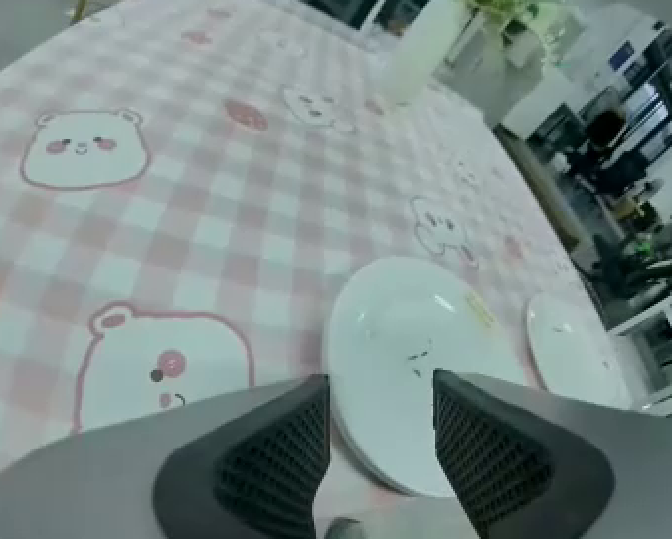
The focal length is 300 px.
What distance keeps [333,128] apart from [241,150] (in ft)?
0.395

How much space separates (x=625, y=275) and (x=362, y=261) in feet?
8.839

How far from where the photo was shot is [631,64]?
2558 millimetres

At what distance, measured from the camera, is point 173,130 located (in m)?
0.200

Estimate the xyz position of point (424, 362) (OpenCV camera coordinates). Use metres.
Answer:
(0.056, 0.062, 0.190)

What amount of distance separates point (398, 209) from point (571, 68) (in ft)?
15.711

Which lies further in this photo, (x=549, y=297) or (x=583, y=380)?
(x=549, y=297)

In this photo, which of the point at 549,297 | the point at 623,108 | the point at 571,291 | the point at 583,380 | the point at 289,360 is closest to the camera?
the point at 289,360

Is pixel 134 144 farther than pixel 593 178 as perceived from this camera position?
No

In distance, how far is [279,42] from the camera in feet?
1.180

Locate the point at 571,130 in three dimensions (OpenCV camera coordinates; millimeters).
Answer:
(3693, -2125, 3562)

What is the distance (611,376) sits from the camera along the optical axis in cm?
29.8

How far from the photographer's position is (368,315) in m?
0.189

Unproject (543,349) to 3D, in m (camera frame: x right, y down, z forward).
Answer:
(0.209, 0.088, 0.265)

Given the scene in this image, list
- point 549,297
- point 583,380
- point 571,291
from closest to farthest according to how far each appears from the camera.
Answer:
point 583,380
point 549,297
point 571,291

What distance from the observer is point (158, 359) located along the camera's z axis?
131mm

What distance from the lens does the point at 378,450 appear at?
141 millimetres

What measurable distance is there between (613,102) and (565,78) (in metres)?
1.679

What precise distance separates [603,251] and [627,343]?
79.8cm

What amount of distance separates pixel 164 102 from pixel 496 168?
0.530 m

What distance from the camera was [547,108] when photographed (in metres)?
2.979

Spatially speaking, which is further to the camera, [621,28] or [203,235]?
[621,28]

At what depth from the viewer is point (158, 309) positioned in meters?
0.142
